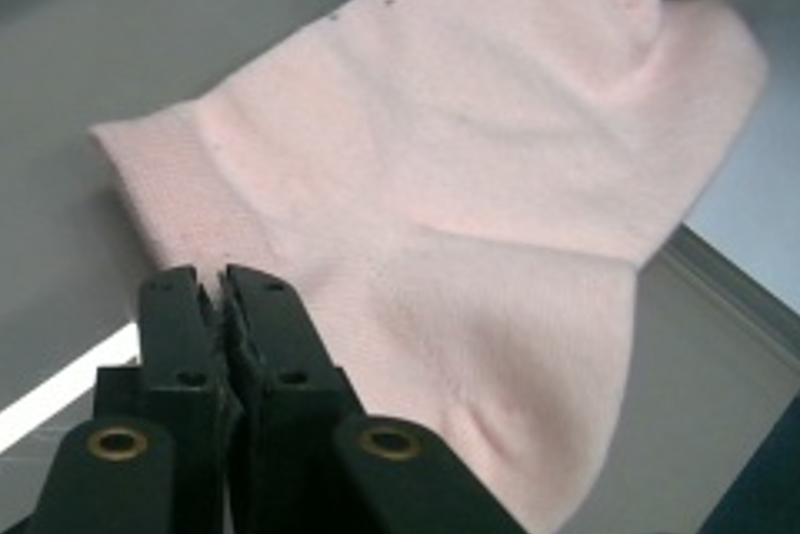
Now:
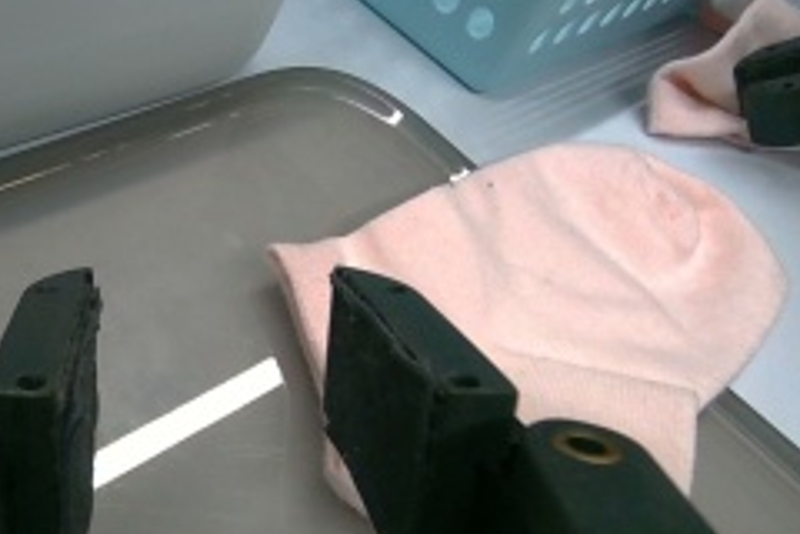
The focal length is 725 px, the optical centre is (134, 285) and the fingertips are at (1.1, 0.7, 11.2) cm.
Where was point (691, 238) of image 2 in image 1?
[652, 29]
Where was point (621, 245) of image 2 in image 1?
[560, 54]
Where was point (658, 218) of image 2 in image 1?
[611, 9]
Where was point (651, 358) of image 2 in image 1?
[589, 206]
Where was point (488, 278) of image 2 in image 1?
[384, 131]
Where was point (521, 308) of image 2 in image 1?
[430, 161]
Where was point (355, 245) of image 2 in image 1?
[211, 108]
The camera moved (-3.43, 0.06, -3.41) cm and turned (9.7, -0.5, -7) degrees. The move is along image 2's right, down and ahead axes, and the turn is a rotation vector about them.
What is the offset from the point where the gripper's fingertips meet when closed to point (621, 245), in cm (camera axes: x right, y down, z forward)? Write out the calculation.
Same point in image 1: (560, 54)
Lens distortion: small
Without the rotation = (560, 54) rotated by (-9.7, 0.5, 7) degrees = (572, 234)
Disparity in x = 572 − 621 = -49 px
Pixels from centre = 572 − 134 = 438 px
Depth = (focal length × move right − pixels from centre × move ahead) ÷ disparity = (725 × (-3.43) − 438 × (-3.41)) ÷ (-49) = (-2486.75 − (-1493.58)) ÷ (-49) = -993.17 ÷ (-49) = 20.3 cm
Right of the camera ≈ 13.8 cm
Down from the camera ≈ -1.1 cm
Offset = (right, down, depth) − fingertips = (13.8, -1.1, 20.3) − (1.1, 0.7, 11.2) = (12.7, -1.8, 9.1) cm
Is that point where the fingertips would close? no
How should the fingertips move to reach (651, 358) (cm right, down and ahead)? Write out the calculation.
Same point in image 1: (589, 206)
Lens distortion: small
Without the rotation = (589, 206) rotated by (-9.7, 0.5, 7) degrees = (598, 386)
Disparity in x = 598 − 651 = -53 px
Pixels from centre = 598 − 134 = 464 px
Depth = (focal length × move right − pixels from centre × move ahead) ÷ disparity = (725 × (-3.43) − 464 × (-3.41)) ÷ (-53) = (-2486.75 − (-1582.24)) ÷ (-53) = -904.51 ÷ (-53) = 17.1 cm
Right of the camera ≈ 12.3 cm
Down from the camera ≈ 1.8 cm
Offset = (right, down, depth) − fingertips = (12.3, 1.8, 17.1) − (1.1, 0.7, 11.2) = (11.2, 1.1, 5.9) cm
Is that point where the fingertips would close? no
